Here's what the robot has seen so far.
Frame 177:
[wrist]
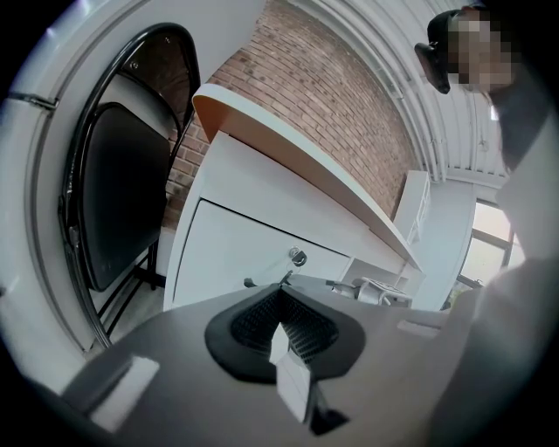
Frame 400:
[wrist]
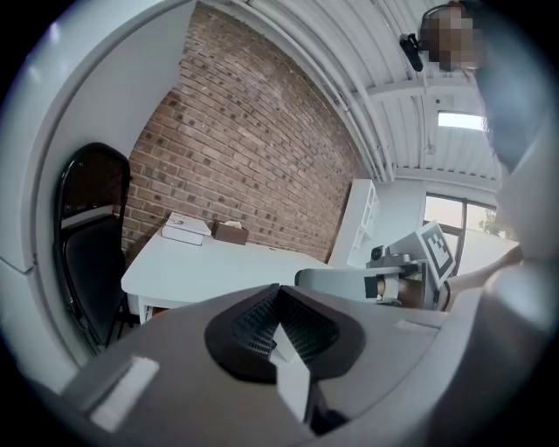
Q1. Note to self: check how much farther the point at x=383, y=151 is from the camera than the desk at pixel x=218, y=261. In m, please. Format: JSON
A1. {"estimate_m": 1.290}

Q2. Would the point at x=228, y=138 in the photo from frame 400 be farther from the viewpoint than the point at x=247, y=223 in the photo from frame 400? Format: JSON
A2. {"estimate": false}

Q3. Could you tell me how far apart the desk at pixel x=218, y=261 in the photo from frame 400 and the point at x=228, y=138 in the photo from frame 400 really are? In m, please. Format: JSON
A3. {"estimate_m": 0.676}

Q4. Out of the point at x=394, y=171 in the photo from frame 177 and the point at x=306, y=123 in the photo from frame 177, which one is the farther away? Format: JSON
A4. {"estimate": "point at x=394, y=171 in the photo from frame 177"}

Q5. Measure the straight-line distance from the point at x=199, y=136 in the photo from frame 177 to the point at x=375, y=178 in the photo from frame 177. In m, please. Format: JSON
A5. {"estimate_m": 1.570}

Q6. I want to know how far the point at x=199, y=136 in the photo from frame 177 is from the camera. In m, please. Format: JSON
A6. {"estimate_m": 0.544}

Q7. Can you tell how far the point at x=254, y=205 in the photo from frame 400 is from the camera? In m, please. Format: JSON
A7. {"estimate_m": 0.892}

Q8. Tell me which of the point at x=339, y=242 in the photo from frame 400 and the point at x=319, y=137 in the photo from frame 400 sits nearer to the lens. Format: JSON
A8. {"estimate": "point at x=319, y=137 in the photo from frame 400"}

